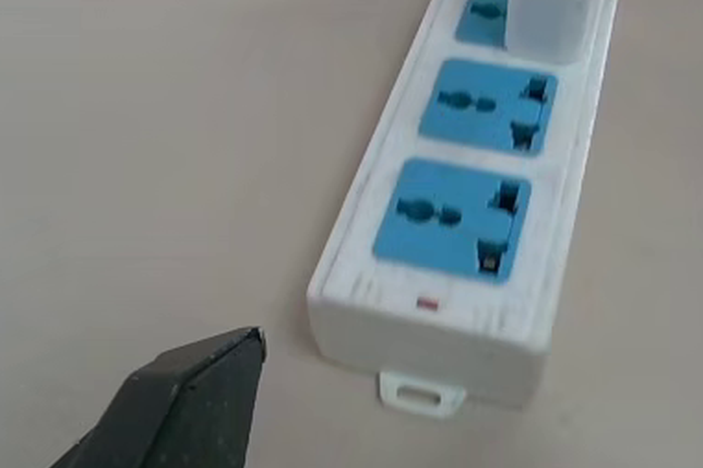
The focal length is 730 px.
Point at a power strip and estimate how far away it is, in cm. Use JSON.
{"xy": [436, 286], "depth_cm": 16.4}
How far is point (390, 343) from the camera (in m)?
0.173
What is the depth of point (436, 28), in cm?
21.1
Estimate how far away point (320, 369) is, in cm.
19.0
